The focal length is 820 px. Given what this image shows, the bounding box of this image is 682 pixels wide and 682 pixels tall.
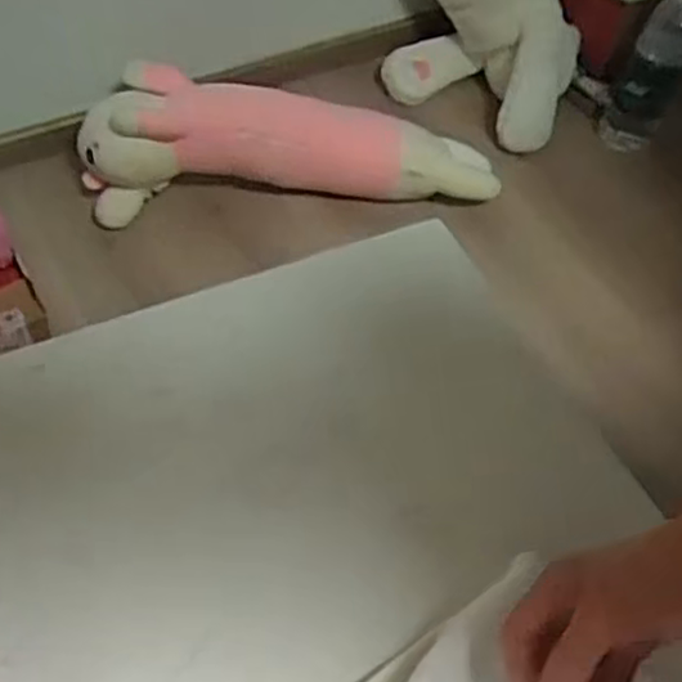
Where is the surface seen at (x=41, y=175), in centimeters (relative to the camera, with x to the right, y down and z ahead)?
(-50.1, -27.7, 136.9)

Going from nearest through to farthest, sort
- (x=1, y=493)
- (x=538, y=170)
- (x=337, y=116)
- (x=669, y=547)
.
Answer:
(x=669, y=547) → (x=1, y=493) → (x=337, y=116) → (x=538, y=170)

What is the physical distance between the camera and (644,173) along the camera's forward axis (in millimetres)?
1622

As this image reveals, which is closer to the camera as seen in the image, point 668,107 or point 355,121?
point 355,121

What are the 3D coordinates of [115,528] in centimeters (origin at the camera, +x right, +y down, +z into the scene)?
(-16.8, 13.9, 59.8)

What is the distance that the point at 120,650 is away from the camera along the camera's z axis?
544 millimetres

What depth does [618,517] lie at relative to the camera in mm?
641

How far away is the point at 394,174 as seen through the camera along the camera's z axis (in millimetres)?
1414

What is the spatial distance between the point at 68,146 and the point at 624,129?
104.8 centimetres

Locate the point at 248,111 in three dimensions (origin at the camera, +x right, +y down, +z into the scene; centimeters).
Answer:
(-14.2, -35.2, 127.8)

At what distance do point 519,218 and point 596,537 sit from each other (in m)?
0.93

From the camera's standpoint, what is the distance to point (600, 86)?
1.66 m

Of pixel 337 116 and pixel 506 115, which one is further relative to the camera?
pixel 506 115

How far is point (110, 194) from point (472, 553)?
925 mm

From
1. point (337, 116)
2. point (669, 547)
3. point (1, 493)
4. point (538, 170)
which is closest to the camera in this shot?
point (669, 547)

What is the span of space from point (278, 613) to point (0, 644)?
18.9cm

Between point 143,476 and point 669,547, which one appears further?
point 143,476

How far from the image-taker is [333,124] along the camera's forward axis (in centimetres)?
133.5

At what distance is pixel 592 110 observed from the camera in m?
1.64

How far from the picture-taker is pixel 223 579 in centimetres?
58.4

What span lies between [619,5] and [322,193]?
69.3 cm

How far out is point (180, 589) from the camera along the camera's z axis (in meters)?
0.58

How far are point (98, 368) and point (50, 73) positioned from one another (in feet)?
2.77
